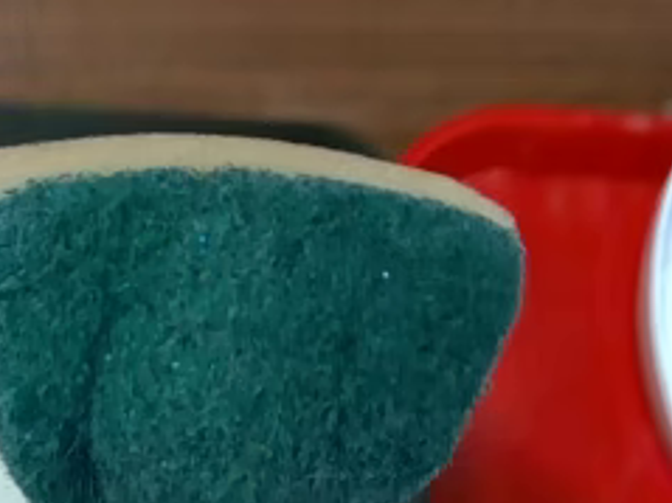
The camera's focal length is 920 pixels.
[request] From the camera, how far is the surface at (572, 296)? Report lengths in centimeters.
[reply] About 27.6cm from the camera.
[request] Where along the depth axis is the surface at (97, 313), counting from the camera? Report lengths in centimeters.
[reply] About 8.2cm.
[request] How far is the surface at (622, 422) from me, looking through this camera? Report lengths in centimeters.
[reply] I'd say 26.8cm.
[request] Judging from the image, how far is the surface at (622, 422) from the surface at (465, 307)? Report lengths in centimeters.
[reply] The distance is about 18.9cm.
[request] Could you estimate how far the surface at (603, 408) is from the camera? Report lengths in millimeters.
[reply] Estimated at 267mm.
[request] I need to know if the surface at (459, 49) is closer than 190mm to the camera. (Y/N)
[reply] N
